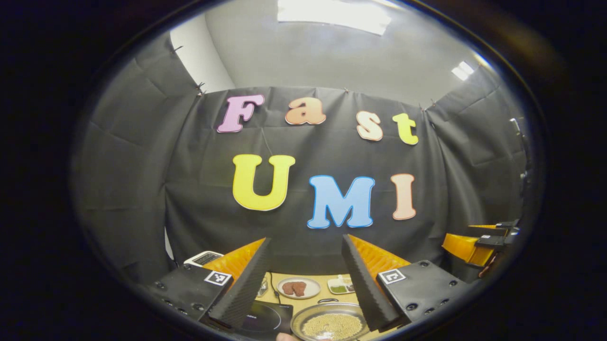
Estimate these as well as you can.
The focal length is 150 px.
[request] What's the z-distance of the spot at pixel (x=369, y=268) from the camera? Use meters. Reply in plain English.
[reply] About 0.080 m.
[request] how much farther is the spot at pixel (x=369, y=87) compared to the spot at pixel (x=241, y=119)
Use meters. Reply in plain English.
[reply] Around 1.179 m deeper.
[request] The spot at pixel (x=376, y=116) is how far from the camera? Use meters. Reply in plain English.
[reply] It's about 0.925 m away.
[request] What is the distance between the camera and the spot at pixel (x=345, y=251)? Use meters. Reply in plain English.
[reply] Depth: 0.127 m.
[request] Distance, the spot at pixel (x=369, y=87) to the spot at pixel (x=345, y=251)? Use meters. Reply in plain English.
[reply] Approximately 2.887 m.
